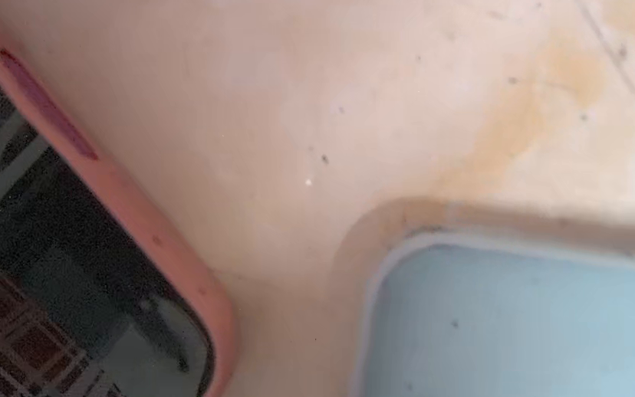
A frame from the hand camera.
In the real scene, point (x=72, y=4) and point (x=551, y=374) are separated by 10.2 cm, point to point.
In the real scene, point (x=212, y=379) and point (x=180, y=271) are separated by 1.8 cm, point to point.
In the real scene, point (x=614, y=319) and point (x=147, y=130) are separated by 8.7 cm, point to point.
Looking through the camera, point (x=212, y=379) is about 8.8 cm away.
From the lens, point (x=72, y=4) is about 8.8 cm away.
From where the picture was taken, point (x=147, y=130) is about 9.0 cm away.
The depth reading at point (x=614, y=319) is 8.9 cm.
